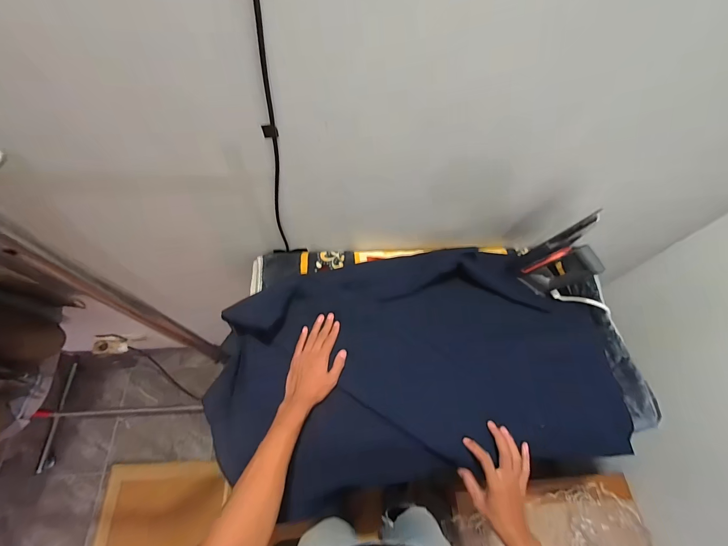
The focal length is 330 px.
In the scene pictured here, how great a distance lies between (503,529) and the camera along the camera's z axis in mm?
519

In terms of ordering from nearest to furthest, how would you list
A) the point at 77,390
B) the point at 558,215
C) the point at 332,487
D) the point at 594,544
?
the point at 332,487
the point at 558,215
the point at 594,544
the point at 77,390

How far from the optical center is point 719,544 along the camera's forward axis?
0.723m

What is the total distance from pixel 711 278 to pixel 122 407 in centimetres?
202.4

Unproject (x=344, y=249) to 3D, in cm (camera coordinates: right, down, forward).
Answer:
(-4.4, -5.5, 75.8)

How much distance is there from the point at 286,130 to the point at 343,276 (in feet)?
1.116

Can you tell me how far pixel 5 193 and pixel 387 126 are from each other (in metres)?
0.576

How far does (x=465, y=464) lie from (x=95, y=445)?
1.544m

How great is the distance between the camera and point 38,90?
0.517 metres

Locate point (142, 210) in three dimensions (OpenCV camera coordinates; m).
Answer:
(-0.471, -0.134, 0.692)

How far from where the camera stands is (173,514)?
1.341 meters

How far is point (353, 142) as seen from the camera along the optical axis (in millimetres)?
487

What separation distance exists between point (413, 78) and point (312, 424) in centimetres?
62.3

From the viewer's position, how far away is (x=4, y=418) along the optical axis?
2.684 ft

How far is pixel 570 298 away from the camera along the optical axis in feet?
2.388

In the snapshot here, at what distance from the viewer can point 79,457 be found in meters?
1.330

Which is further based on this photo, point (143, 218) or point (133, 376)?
point (133, 376)

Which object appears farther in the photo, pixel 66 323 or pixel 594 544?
pixel 66 323

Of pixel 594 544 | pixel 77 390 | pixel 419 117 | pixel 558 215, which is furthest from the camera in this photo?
pixel 77 390

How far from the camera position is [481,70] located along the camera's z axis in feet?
1.394

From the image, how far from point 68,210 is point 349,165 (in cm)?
50.6

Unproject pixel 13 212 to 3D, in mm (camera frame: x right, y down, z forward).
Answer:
(-538, -92, 500)

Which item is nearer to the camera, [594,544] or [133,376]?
[594,544]
